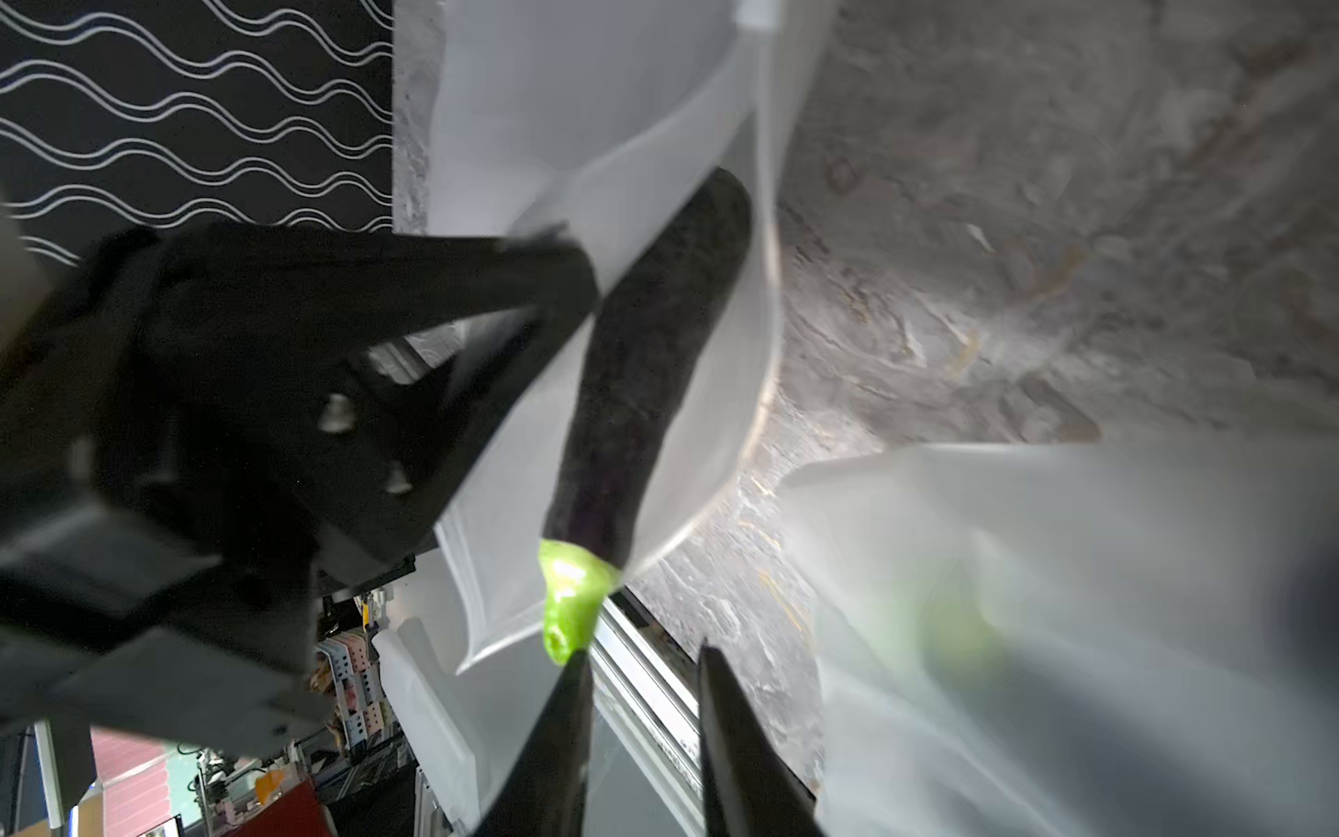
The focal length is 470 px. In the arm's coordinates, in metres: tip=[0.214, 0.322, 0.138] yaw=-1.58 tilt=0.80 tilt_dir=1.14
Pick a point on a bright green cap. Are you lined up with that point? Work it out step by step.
Bright green cap: pixel (579, 577)
Going straight down, the gripper lands at: (872, 504)
Offset right in the picture ≈ -0.028 m
Offset up in the picture ≈ 0.008 m (as if seen from straight overhead; perspective puts the point's pixel below the landing spot)
Picture right, in the arm's axes = (cos(yaw), sin(yaw)) = (cos(-1.58), sin(-1.58)) = (-0.009, -1.000)
Picture up, in the arm's axes = (-sin(yaw), cos(yaw)) = (1.000, -0.009)
Move = offset right × picture right + offset up × picture up = -0.028 × (-0.009, -1.000) + 0.008 × (1.000, -0.009) = (0.008, 0.028) m
Goal = tip + move = (0.214, 0.322) + (0.008, 0.028) = (0.222, 0.350) m
Distance to move = √(0.008² + 0.028²) = 0.029 m
Lined up (within 0.02 m)? 0.029 ≥ 0.02, so no
